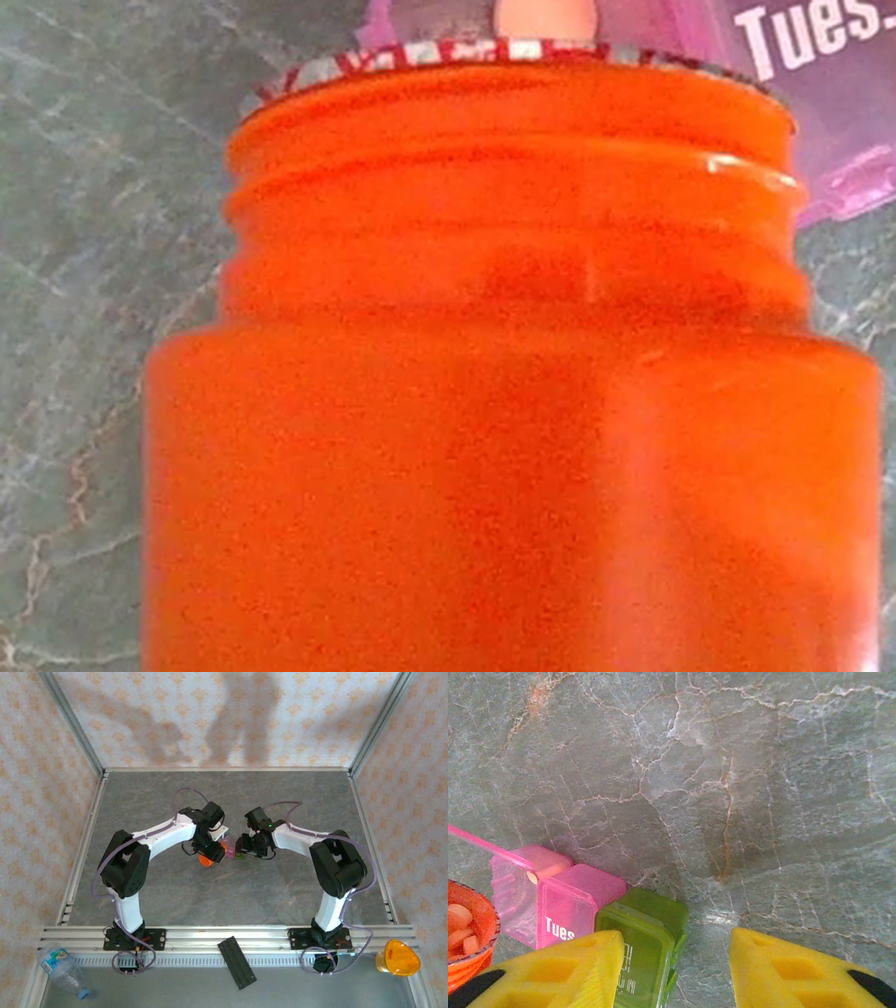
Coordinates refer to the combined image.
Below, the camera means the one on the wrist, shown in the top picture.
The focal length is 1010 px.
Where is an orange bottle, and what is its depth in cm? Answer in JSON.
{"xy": [510, 532], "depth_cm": 5.3}
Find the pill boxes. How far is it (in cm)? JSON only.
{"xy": [802, 8], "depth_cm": 9.9}
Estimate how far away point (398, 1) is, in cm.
10.6
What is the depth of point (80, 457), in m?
0.124
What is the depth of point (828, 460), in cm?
6.0
